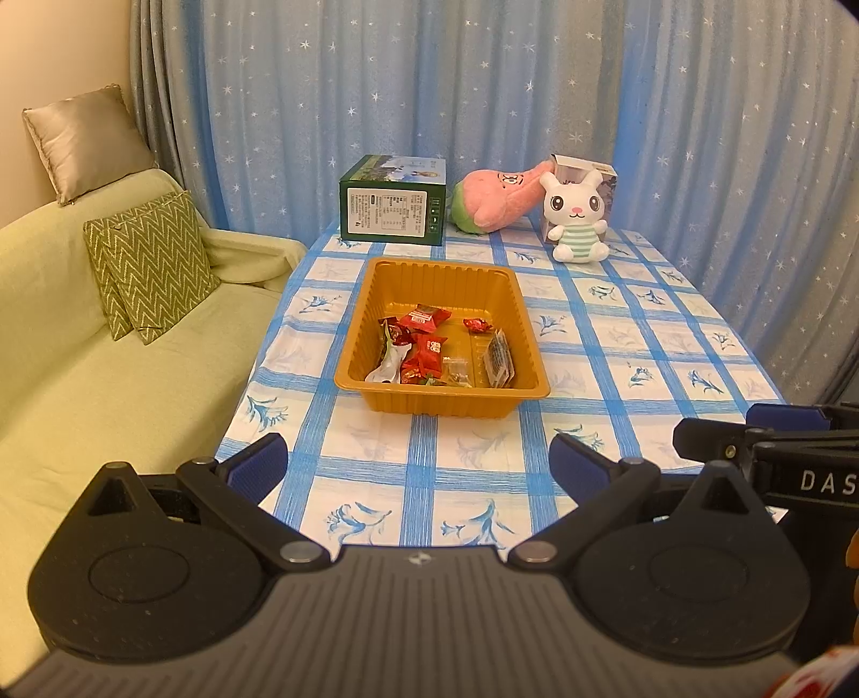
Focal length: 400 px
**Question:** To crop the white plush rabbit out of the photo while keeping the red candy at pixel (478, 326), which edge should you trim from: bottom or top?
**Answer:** Top

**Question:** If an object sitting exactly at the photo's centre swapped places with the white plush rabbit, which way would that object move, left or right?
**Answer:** Right

